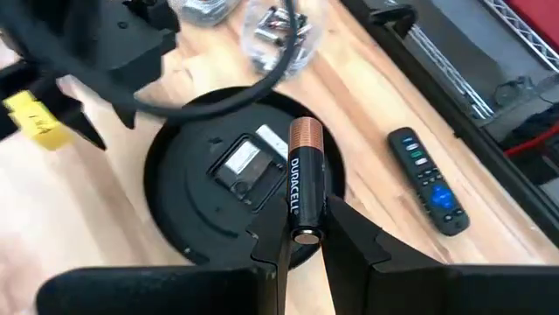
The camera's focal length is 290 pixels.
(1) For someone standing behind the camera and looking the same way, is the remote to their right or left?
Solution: right
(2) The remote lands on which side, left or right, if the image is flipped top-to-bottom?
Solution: right
